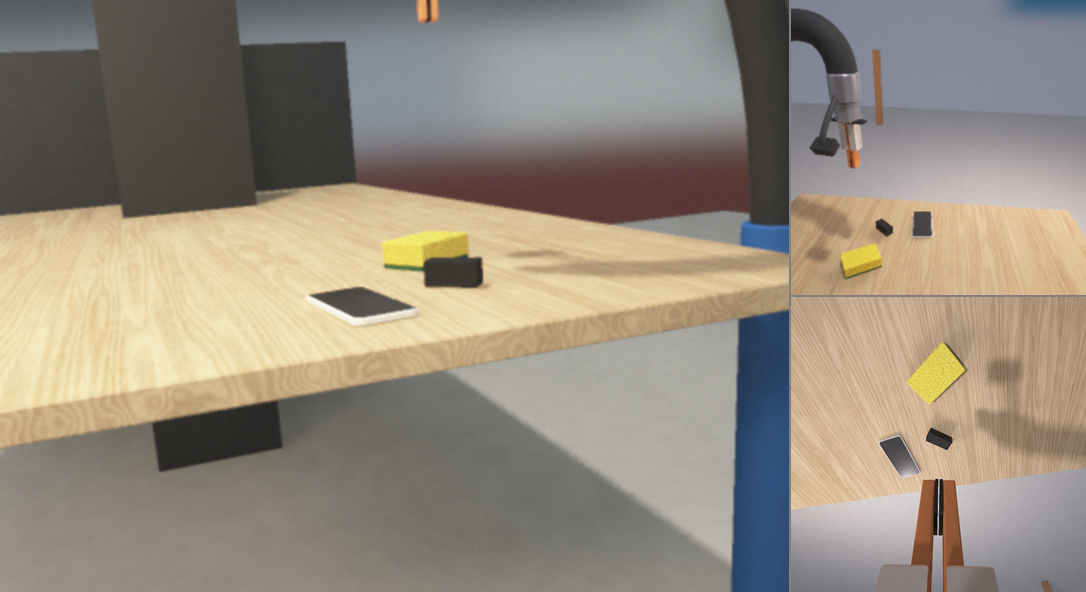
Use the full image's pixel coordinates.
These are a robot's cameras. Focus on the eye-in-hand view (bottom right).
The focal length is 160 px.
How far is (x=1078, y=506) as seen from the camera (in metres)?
1.619

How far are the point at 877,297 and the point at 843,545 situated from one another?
2.763m

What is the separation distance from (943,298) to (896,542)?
2425 mm

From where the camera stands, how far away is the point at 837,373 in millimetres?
363

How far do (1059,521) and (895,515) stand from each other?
70.30 inches

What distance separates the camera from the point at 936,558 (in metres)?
2.309

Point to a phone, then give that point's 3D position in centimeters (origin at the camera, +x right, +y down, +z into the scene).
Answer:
(899,456), at (-11.2, 3.4, 47.1)

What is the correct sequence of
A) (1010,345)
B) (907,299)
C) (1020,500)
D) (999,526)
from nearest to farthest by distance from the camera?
(907,299)
(1010,345)
(1020,500)
(999,526)

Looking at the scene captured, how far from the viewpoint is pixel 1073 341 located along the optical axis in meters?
0.318

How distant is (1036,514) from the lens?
67.33 inches

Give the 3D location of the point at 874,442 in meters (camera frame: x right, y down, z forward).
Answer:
(-0.182, -0.007, 0.457)

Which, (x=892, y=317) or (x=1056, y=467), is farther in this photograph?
(x=1056, y=467)

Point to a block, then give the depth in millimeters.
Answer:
[939,438], 410 millimeters

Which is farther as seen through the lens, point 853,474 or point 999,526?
point 999,526

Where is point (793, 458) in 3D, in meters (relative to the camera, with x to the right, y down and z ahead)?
(-0.444, 0.043, 0.498)

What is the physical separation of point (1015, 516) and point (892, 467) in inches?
67.47

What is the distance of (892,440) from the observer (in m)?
0.442

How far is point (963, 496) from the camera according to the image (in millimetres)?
1592

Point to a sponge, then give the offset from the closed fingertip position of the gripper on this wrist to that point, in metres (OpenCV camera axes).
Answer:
(936, 373), offset (-0.005, -0.174, 0.209)

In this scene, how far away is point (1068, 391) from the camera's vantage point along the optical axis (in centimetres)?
36.9
